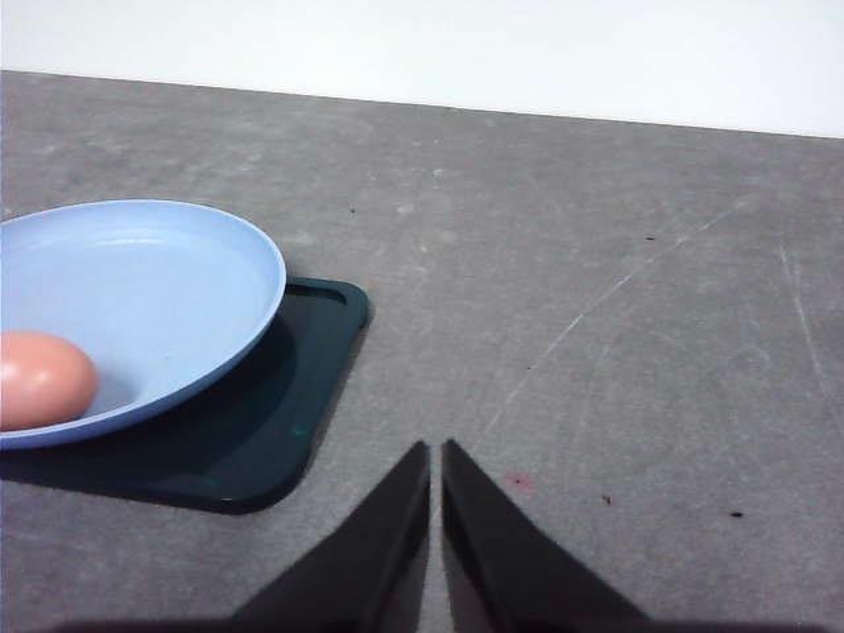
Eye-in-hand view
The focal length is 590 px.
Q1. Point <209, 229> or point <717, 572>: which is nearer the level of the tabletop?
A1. It's point <717, 572>.

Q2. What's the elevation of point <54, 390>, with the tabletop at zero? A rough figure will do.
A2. It's 33 millimetres up.

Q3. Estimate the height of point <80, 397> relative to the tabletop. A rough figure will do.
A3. It's 25 millimetres up.

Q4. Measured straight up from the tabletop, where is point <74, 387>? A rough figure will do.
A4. Its height is 30 millimetres.

